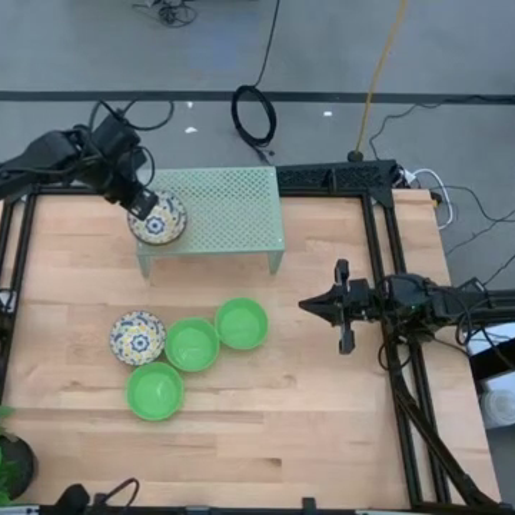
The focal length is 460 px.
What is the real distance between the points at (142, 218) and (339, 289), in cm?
40.2
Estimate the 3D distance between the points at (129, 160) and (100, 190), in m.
0.077
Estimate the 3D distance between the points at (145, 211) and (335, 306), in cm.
39.9
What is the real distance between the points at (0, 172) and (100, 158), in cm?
15.6
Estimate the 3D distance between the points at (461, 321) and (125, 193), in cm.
70.2
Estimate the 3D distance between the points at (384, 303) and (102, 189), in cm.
56.3
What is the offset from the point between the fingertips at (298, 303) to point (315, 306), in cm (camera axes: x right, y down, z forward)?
2.9, 0.4, -1.7
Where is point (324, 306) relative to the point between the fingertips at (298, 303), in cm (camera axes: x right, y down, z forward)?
4.4, 0.3, -2.3
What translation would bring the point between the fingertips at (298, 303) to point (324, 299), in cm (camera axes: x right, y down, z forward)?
4.6, -1.0, -1.6
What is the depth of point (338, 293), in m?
0.877
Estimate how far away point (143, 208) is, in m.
0.837
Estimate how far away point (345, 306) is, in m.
0.867
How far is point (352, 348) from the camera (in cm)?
82.2
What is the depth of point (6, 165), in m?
0.702
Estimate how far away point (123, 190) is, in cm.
86.6
